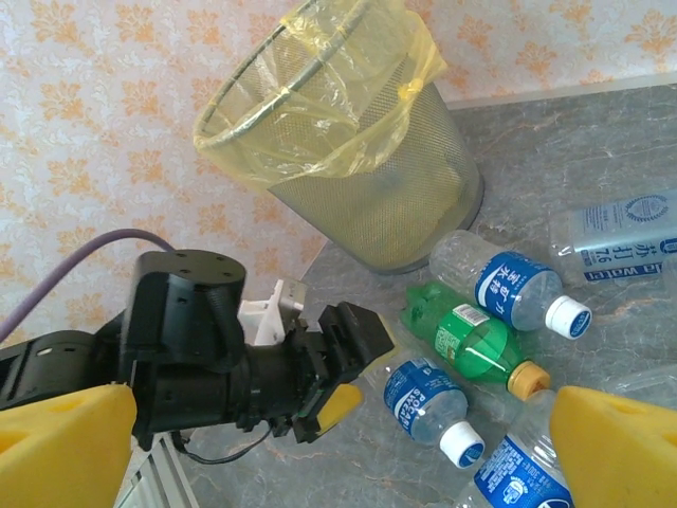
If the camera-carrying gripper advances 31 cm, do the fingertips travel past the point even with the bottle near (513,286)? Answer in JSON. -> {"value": true}
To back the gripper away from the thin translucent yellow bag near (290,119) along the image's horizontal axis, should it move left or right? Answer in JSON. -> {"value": "right"}
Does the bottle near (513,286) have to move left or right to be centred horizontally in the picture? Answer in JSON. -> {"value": "left"}
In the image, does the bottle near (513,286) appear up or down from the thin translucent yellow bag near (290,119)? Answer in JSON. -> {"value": "down"}
